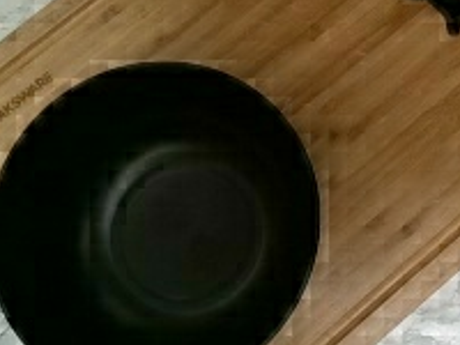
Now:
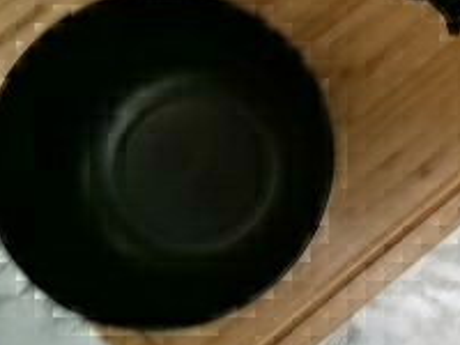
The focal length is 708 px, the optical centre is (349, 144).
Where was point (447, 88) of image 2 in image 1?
[428, 151]
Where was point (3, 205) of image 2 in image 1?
[5, 272]
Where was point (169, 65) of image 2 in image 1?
[164, 134]
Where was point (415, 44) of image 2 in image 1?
[397, 110]
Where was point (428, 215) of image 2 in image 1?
[413, 273]
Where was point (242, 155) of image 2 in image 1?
[234, 218]
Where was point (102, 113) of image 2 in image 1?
[100, 180]
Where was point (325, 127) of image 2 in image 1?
[311, 193]
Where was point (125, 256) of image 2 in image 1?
[121, 318]
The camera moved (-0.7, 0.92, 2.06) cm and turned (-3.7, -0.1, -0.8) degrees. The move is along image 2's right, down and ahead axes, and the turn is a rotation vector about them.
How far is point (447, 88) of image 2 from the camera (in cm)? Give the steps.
In image 1: (428, 151)
Lens distortion: small
Without the rotation = (428, 151) rotated by (3.7, 0.1, 0.8) degrees = (430, 106)
Parallax in y = 106 - 88 = 18 px
Pixels from centre = 106 - 144 = -38 px
Depth = (focal length * move down - pixels from centre * move ahead) / parallax = (708 * 0.92 - (-38) * 2.06) / 18 = (651.36 - (-78.28)) / 18 = 729.64 / 18 = 40.5 cm
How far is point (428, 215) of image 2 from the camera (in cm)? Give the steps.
In image 1: (413, 273)
Lens distortion: small
Without the rotation = (413, 273) rotated by (3.7, 0.1, 0.8) degrees = (412, 227)
Parallax in x = 412 - 428 = -16 px
Pixels from centre = 412 - 349 = 63 px
Depth = (focal length * move right - pixels from centre * move ahead) / parallax = (708 * (-0.7) - 63 * 2.06) / (-16) = (-495.6 - 129.78) / (-16) = -625.38 / (-16) = 39.1 cm
